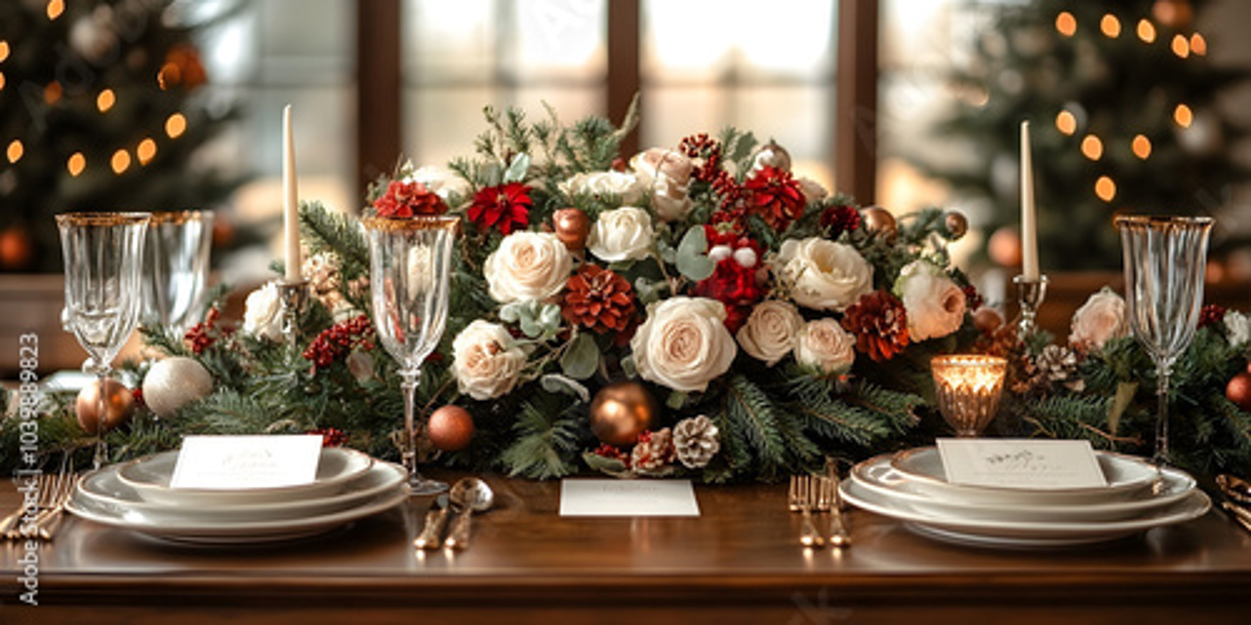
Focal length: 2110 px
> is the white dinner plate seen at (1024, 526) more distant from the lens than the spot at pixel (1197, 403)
no
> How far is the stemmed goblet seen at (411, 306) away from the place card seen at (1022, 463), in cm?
roughly 50.0 cm
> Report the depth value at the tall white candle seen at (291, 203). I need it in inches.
roughly 71.0 in
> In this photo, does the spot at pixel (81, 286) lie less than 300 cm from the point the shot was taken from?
yes
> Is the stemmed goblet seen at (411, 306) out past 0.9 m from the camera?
yes
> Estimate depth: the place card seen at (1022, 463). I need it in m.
roughly 1.635 m
